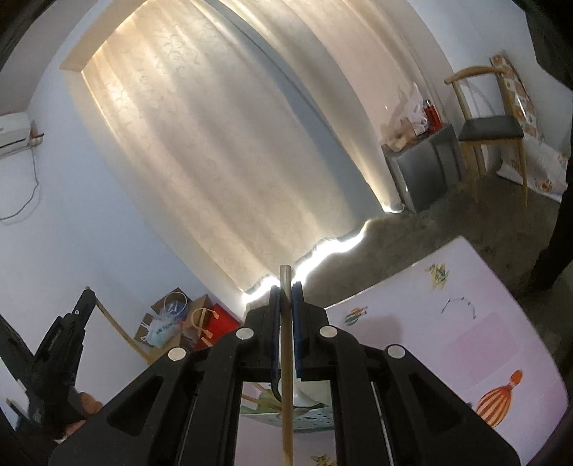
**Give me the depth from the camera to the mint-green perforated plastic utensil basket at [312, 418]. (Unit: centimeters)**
23.3 centimeters

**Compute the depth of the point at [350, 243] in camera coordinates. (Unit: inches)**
56.2 inches

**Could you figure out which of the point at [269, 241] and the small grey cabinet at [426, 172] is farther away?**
the point at [269, 241]

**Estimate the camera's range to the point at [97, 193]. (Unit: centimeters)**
105.3 centimeters

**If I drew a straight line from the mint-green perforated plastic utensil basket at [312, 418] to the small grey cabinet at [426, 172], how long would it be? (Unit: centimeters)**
134.2 centimeters

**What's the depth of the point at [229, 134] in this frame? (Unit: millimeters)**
1127 millimeters

